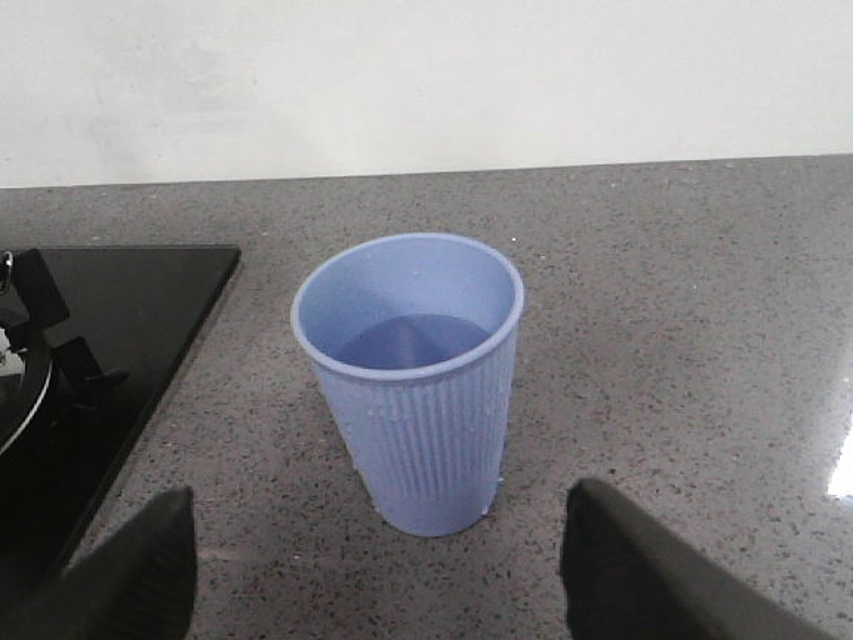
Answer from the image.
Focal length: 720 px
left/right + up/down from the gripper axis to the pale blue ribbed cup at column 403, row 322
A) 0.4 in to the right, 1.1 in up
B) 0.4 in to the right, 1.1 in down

B) 0.4 in to the right, 1.1 in down

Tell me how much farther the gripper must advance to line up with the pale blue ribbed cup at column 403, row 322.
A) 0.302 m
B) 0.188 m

B) 0.188 m

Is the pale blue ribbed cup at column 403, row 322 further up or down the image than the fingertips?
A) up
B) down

A) up

